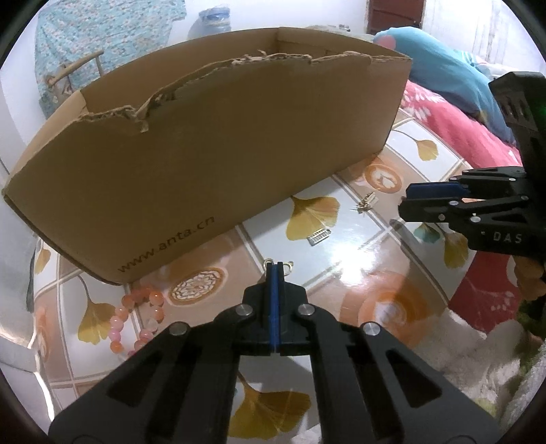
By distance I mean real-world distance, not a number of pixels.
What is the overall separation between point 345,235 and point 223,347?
0.117 meters

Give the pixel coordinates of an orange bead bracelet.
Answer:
(136, 317)

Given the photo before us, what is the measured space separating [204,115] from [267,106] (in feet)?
0.103

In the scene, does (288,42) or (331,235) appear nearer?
(331,235)

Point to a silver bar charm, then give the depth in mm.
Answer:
(319, 236), 148 mm

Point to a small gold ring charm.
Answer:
(288, 265)

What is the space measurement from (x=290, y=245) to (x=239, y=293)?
0.048 metres

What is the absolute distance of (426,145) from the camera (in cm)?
21.3

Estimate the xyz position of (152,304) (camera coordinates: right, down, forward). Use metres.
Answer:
(-0.084, 0.059, 0.117)

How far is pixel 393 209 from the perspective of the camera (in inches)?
6.36

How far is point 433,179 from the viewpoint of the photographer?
18.5 cm

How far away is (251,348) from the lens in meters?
0.067

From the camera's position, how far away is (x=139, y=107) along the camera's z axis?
20.7 cm

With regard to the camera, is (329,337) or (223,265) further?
(223,265)

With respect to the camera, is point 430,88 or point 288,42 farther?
point 430,88

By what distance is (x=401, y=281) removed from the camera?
12.4 centimetres

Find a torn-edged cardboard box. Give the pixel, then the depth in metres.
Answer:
(204, 150), 0.090 metres

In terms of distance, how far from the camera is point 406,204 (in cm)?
14.0

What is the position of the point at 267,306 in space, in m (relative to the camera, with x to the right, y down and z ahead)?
(-0.003, 0.038, 0.085)

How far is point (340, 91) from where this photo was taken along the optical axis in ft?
0.356

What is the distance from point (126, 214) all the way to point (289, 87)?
103mm
